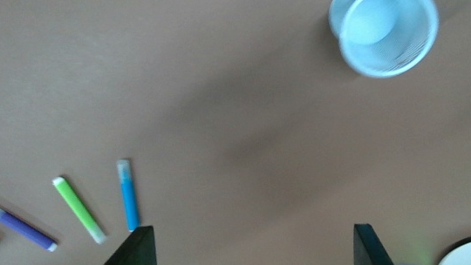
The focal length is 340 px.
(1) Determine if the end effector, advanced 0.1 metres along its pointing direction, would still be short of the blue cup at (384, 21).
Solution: yes
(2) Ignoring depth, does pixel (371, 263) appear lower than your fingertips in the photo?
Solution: Yes.
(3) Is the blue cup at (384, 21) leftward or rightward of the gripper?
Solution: I'm going with right.
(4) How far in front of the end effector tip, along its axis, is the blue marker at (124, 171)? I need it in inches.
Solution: 13.1 inches ahead.
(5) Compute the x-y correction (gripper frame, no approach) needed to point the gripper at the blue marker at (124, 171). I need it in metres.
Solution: The gripper should go 0.214 metres left and 0.074 metres down.
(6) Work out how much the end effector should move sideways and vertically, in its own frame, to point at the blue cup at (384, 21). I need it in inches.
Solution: In the gripper frame, pointing the fingers straight at the blue cup at (384, 21) calls for a shift of 5.5 inches right and 5.3 inches up.
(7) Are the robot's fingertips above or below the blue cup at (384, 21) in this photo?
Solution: In the photo, the robot's fingertips are below the blue cup at (384, 21).
